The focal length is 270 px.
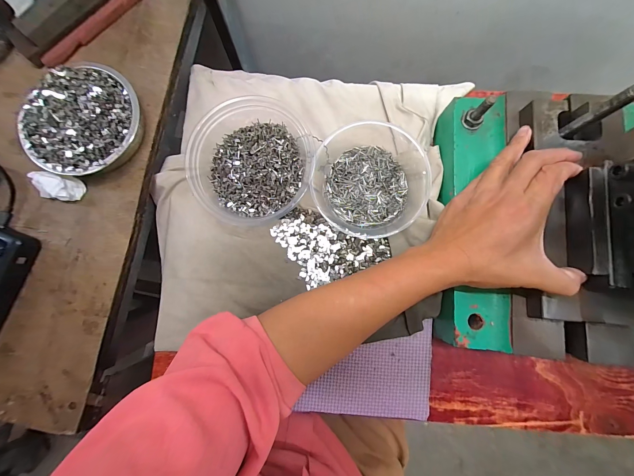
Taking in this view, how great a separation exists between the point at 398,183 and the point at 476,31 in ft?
1.058

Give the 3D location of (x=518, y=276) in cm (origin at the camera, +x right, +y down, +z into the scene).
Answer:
(15.8, 3.0, 21.2)

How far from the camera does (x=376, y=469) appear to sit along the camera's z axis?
364 mm

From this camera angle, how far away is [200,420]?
6.64 inches

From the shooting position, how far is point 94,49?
1.029ft

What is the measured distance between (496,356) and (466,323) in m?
0.093

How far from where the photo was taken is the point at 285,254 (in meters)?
0.311

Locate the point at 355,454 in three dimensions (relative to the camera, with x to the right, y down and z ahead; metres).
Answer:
(0.052, 0.293, 0.368)

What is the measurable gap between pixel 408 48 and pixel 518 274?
448mm

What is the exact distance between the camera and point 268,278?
306mm

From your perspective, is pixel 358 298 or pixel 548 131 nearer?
pixel 358 298

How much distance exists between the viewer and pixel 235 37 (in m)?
0.443

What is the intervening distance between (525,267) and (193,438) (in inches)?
10.19

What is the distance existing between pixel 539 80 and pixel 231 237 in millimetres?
584

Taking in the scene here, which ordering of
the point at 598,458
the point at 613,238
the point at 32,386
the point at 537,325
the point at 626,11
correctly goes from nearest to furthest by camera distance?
the point at 613,238 < the point at 537,325 < the point at 32,386 < the point at 626,11 < the point at 598,458

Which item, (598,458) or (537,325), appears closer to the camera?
(537,325)

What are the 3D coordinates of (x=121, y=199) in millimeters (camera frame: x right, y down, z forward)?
(-210, -41, 290)

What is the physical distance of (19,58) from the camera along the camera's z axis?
302mm

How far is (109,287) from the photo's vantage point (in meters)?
0.281

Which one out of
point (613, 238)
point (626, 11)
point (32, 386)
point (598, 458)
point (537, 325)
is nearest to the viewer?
point (613, 238)

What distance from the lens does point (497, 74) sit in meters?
0.487

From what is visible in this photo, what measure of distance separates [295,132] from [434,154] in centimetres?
15.9

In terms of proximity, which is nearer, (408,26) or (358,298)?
(358,298)
